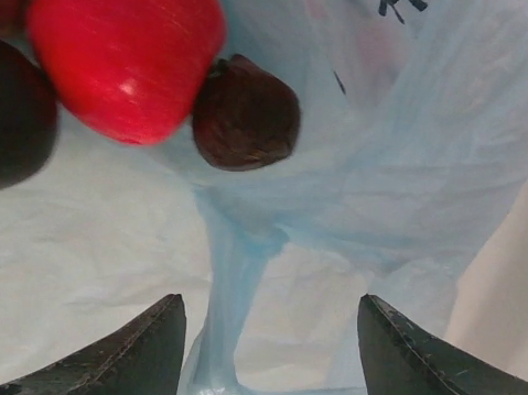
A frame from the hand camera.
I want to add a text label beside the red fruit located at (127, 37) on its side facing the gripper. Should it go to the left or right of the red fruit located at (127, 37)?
right
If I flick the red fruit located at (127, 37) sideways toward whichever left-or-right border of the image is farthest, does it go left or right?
right
